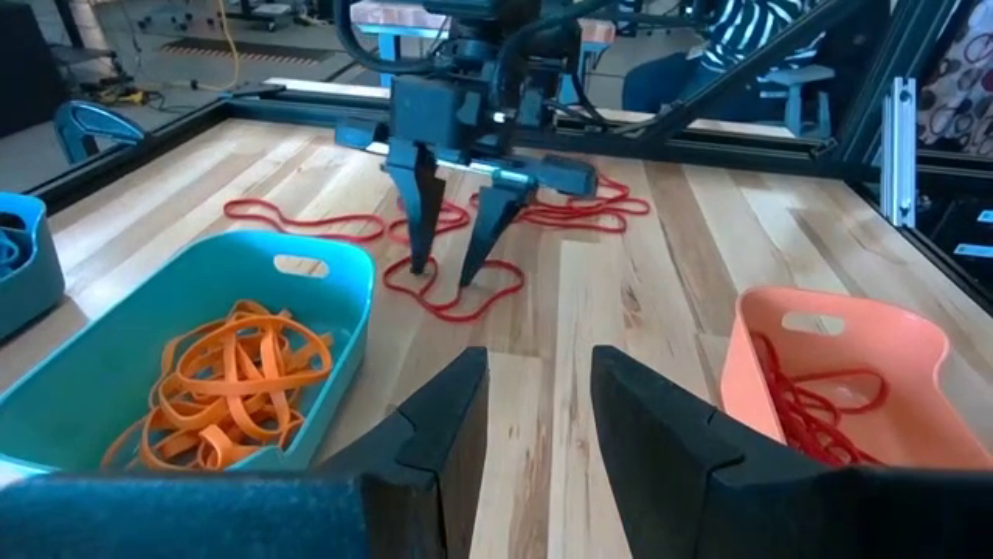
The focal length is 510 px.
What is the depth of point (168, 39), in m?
4.519
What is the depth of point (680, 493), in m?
0.067
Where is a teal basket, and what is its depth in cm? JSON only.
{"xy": [33, 286], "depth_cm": 28.7}
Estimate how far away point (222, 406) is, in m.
0.226
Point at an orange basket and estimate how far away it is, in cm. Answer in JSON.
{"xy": [916, 434], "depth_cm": 24.7}
